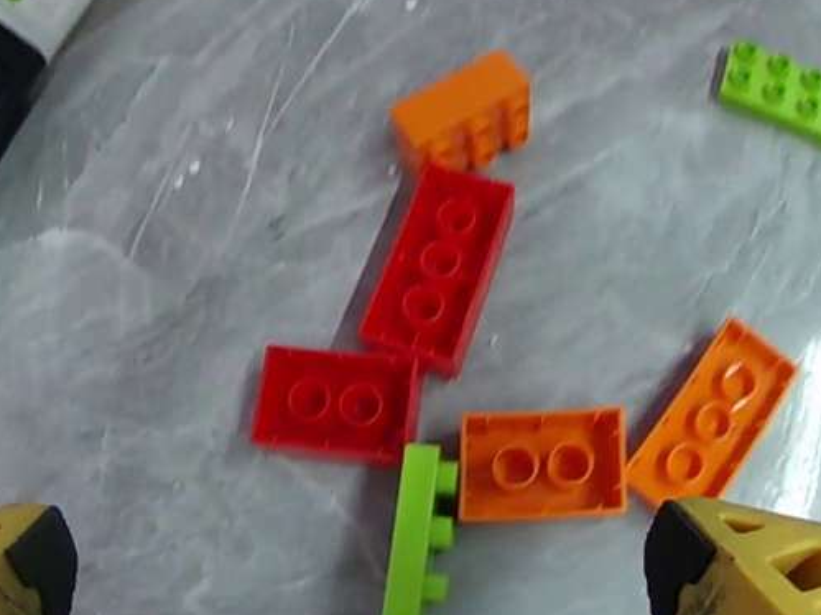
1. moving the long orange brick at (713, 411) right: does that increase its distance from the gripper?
yep
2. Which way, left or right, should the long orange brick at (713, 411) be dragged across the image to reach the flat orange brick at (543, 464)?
left
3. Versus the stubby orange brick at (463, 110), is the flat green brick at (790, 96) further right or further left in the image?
right
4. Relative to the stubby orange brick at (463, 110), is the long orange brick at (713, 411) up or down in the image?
down
